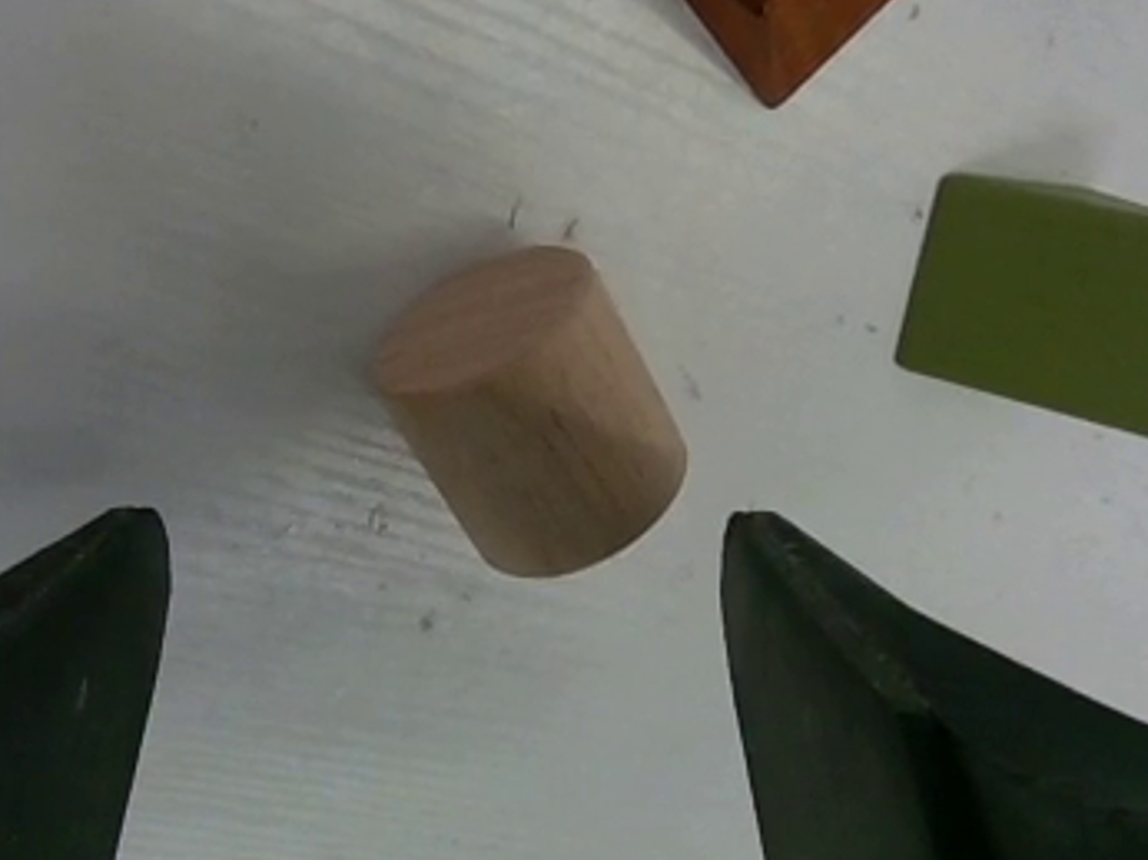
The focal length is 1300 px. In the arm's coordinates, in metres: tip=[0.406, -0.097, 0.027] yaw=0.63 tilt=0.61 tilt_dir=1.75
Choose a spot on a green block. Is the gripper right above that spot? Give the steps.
Green block: pixel (1066, 300)
Going straight down, the gripper lands at: (381, 514)
Error right in the picture: about 0.092 m
Error up in the picture: about 0.027 m
Picture right, in the arm's axes = (cos(yaw), sin(yaw)) = (cos(0.63), sin(0.63)) = (0.808, 0.589)
Picture up, in the arm's axes = (-sin(yaw), cos(yaw)) = (-0.589, 0.808)
Move = error right * picture right + error up * picture up = 0.092 * (0.808, 0.589) + 0.027 * (-0.589, 0.808) = (0.058, 0.076) m
New position = tip + move = (0.406, -0.097) + (0.058, 0.076) = (0.464, -0.021) m
Distance to move = sqrt(0.058^2 + 0.076^2) = 0.096 m
Lined up (within 0.02 m)? 0.096 >= 0.02, so no
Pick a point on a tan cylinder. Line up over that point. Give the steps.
Tan cylinder: pixel (515, 383)
Going straight down, the gripper lands at: (381, 514)
Error right in the picture: about 0.009 m
Error up in the picture: about 0.026 m
Picture right, in the arm's axes = (cos(yaw), sin(yaw)) = (cos(0.63), sin(0.63)) = (0.808, 0.589)
Picture up, in the arm's axes = (-sin(yaw), cos(yaw)) = (-0.589, 0.808)
Move = error right * picture right + error up * picture up = 0.009 * (0.808, 0.589) + 0.026 * (-0.589, 0.808) = (-0.008, 0.026) m
New position = tip + move = (0.406, -0.097) + (-0.008, 0.026) = (0.398, -0.071) m
Distance to move = sqrt((-0.008)^2 + 0.026^2) = 0.027 m
Lined up before the move (within 0.02 m)? 0.027 >= 0.02, so no
